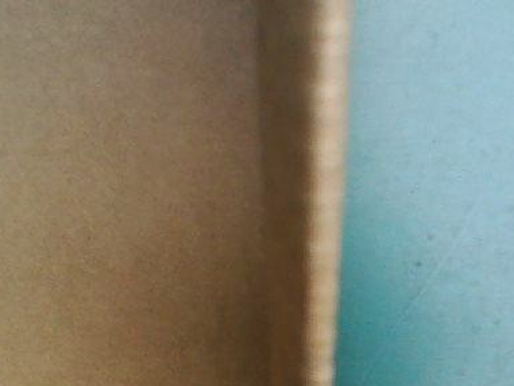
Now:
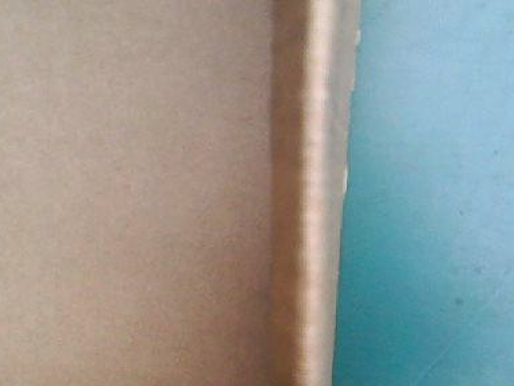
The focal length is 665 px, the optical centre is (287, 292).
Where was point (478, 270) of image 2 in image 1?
[430, 237]
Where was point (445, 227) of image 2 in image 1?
[400, 205]
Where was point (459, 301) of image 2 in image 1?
[418, 264]
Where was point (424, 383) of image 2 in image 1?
[397, 336]
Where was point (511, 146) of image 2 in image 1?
[446, 135]
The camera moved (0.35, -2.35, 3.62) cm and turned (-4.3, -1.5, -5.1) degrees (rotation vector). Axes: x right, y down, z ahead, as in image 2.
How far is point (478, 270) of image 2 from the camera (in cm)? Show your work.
In image 1: (430, 237)
Lens distortion: small
With the camera's turn undone = (430, 237) rotated by (4.3, 1.5, 5.1) degrees = (456, 200)
Disparity in y = 200 - 270 = -70 px
Pixels from centre = 200 - 292 = -92 px
Depth = (focal length * move down - pixels from centre * move ahead) / disparity = (665 * (-2.35) - (-92) * 3.62) / (-70) = (-1562.75 - (-333.04)) / (-70) = -1229.71 / (-70) = 17.6 cm
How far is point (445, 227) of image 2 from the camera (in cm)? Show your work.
In image 1: (400, 205)
Lens distortion: small
With the camera's turn undone = (400, 205) rotated by (4.3, 1.5, 5.1) degrees = (429, 165)
Disparity in y = 165 - 227 = -62 px
Pixels from centre = 165 - 292 = -127 px
Depth = (focal length * move down - pixels from centre * move ahead) / disparity = (665 * (-2.35) - (-127) * 3.62) / (-62) = (-1562.75 - (-459.74)) / (-62) = -1103.01 / (-62) = 17.8 cm
